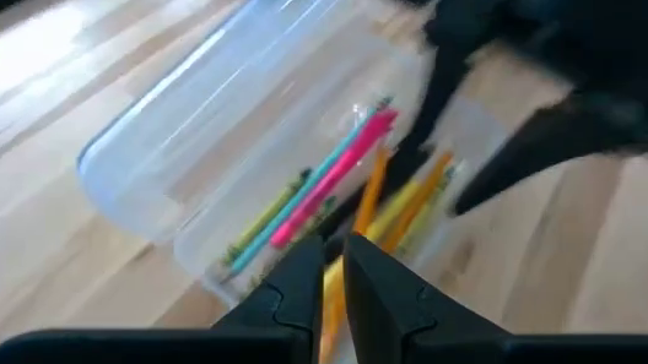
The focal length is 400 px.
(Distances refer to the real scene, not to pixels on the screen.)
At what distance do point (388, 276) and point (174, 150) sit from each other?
27.1 centimetres

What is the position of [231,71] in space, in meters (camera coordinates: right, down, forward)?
(-0.086, -0.102, 0.362)

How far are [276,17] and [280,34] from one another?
0.085 feet

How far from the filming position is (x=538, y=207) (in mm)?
337

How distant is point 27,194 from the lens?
272 millimetres

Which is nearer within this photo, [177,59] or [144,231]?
[144,231]

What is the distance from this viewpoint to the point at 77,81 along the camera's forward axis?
32.9cm

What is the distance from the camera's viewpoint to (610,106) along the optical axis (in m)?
0.17

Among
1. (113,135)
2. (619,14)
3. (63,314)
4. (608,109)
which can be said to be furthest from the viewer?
(113,135)

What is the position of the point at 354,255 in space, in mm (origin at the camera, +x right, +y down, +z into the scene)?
(7, 17, 92)

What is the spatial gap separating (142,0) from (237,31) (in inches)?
4.06

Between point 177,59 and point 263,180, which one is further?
point 177,59

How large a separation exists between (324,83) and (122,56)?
186 mm

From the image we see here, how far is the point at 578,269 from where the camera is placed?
31.4cm

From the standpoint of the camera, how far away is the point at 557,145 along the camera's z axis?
0.18 metres

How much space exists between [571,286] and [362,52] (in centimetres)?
27.3

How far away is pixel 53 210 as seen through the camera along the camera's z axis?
0.27m

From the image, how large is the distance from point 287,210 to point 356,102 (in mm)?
135

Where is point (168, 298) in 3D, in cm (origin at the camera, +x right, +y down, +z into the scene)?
(-10.2, 7.6, 25.3)

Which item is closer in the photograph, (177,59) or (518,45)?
(518,45)

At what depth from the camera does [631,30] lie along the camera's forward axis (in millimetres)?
129

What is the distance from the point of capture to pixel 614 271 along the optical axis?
31.8 centimetres

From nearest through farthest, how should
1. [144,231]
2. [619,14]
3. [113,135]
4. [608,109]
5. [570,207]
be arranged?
[619,14], [608,109], [144,231], [113,135], [570,207]
